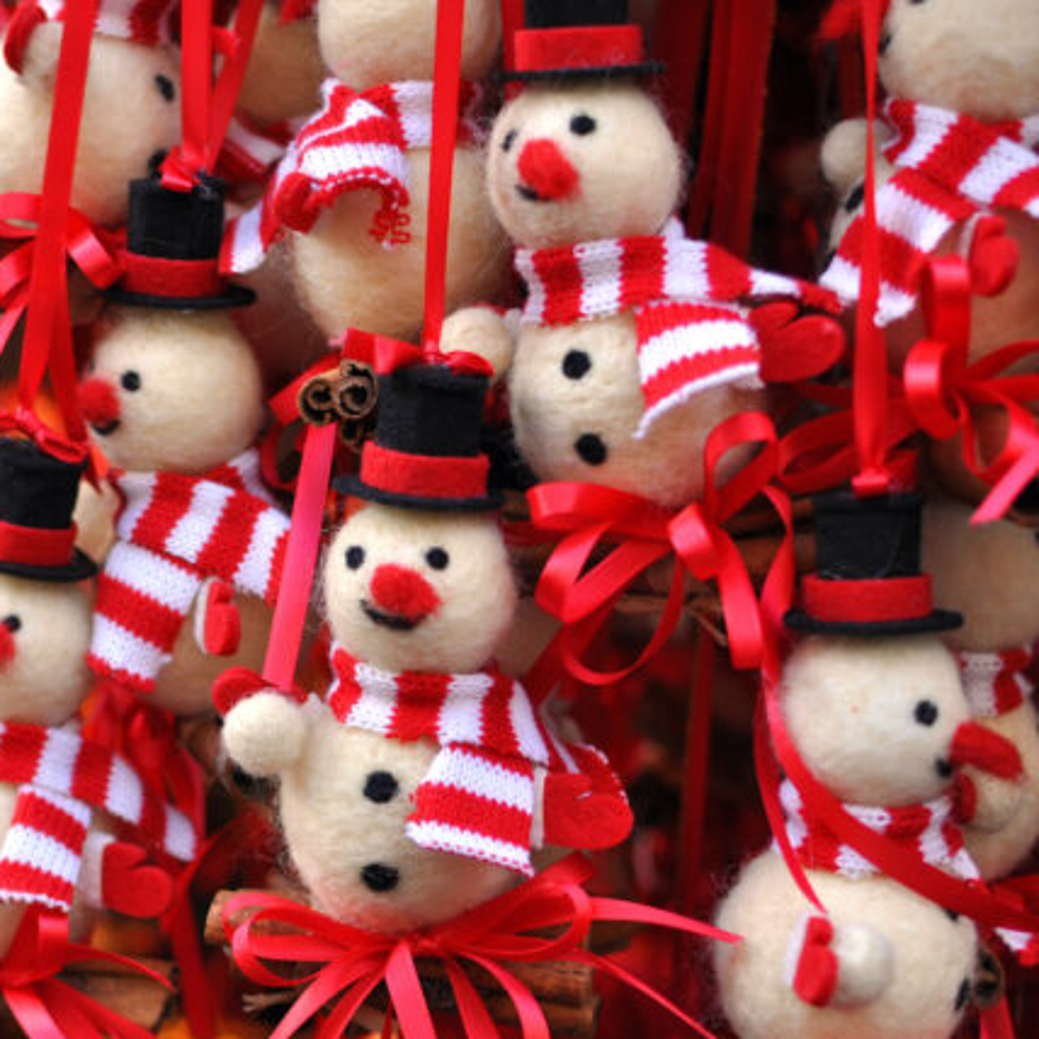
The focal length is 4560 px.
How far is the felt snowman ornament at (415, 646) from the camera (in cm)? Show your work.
Edges: (386, 374), (548, 862)
Real span ≈ 9.4 cm
Apparent span = √((548 - 386)² + (862 - 374)²) = 514 px
Distance = focal length × real span / apparent span = 4560 × 9.4 / 514 = 83.4 cm
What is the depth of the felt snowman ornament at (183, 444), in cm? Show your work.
Edges: (156, 173), (176, 715)
Real span ≈ 10.3 cm
Apparent span = √((176 - 156)² + (715 - 173)²) = 542 px
Distance = focal length × real span / apparent span = 4560 × 10.3 / 542 = 86.7 cm
